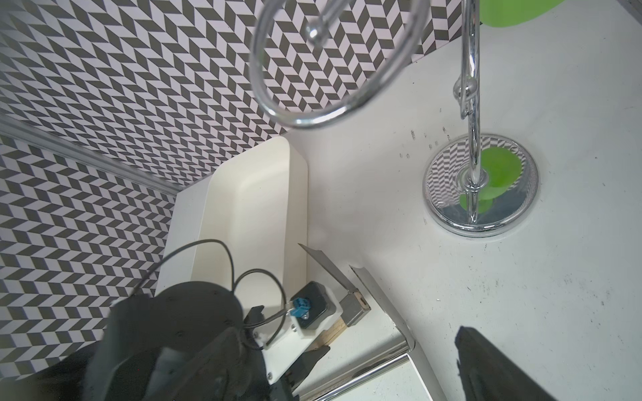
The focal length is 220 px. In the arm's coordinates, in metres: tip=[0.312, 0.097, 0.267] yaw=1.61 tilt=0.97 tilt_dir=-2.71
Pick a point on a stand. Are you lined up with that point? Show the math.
Stand: at (503, 208)
Going straight down, the gripper lands at: (424, 316)
Gap right in the image ~ 0.114 m
Gap up in the image ~ 0.118 m
Image right, in the arm's axes = (cos(yaw), sin(yaw)) = (cos(1.61), sin(1.61)) = (-0.039, 0.999)
Image up, in the arm's axes = (-sin(yaw), cos(yaw)) = (-0.999, -0.039)
Move = gap right * image right + gap up * image up = 0.114 * (-0.039, 0.999) + 0.118 * (-0.999, -0.039) = (-0.122, 0.109) m
New position = tip + move = (0.312, 0.097) + (-0.122, 0.109) = (0.190, 0.206) m
Distance to move = sqrt((-0.122)**2 + 0.109**2) = 0.164 m
Lined up (within 0.02 m)? 0.164 >= 0.02, so no
